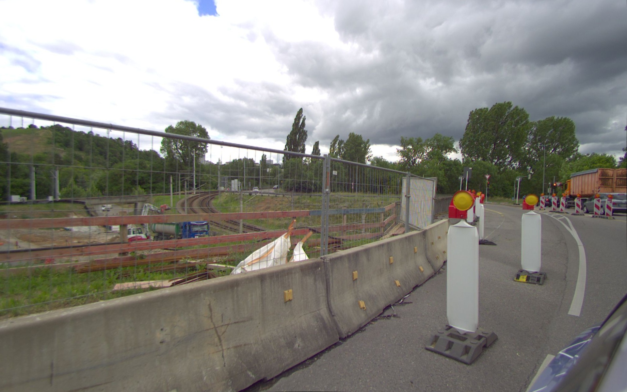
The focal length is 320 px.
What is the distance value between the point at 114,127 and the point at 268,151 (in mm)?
1472

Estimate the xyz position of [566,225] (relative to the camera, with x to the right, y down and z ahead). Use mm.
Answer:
(12431, 1534, 15697)

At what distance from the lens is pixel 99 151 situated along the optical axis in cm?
232

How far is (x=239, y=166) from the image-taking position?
3.33 metres

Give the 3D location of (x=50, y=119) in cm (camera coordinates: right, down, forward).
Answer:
(-172, -46, 215)

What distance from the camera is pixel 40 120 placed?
207 centimetres

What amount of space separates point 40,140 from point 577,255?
415 inches

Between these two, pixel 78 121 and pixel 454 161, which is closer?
pixel 78 121

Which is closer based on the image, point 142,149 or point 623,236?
point 142,149

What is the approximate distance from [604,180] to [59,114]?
3977cm

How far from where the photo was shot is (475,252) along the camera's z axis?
849 cm

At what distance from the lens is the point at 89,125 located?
232 centimetres

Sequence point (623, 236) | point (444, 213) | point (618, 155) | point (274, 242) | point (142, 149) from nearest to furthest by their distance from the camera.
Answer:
1. point (142, 149)
2. point (274, 242)
3. point (623, 236)
4. point (444, 213)
5. point (618, 155)

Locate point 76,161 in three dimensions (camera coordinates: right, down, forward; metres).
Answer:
(-1.63, -0.21, 2.27)

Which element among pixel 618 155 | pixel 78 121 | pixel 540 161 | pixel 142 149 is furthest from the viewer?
pixel 540 161

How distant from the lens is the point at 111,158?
239cm

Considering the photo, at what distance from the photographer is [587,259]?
7.60 meters

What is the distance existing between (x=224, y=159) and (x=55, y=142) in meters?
1.27

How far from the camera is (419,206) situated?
39.3 ft

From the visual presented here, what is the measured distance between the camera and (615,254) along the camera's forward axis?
323 inches

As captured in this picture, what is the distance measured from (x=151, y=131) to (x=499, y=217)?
69.6ft

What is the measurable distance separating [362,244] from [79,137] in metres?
7.27
